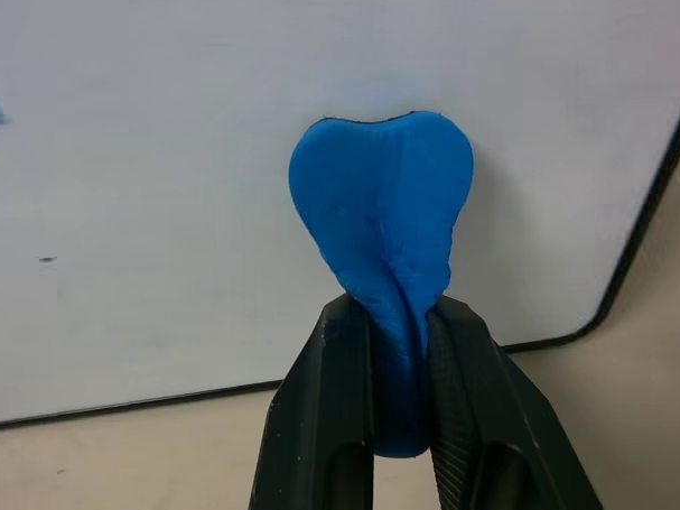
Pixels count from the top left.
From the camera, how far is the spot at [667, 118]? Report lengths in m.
The camera is 0.097 meters from the spot at [667, 118].

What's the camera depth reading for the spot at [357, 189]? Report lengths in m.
Its depth is about 0.084 meters.

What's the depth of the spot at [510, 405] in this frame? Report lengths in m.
The camera is 0.064 meters from the spot at [510, 405].

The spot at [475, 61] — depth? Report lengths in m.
About 0.086 meters from the camera.

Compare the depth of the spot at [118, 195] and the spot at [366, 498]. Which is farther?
the spot at [118, 195]

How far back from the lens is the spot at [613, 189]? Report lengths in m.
0.108 meters or so.

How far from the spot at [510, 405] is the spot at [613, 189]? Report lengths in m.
Looks like 0.072 meters.

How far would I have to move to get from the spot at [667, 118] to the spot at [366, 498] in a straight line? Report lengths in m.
Around 0.101 meters.

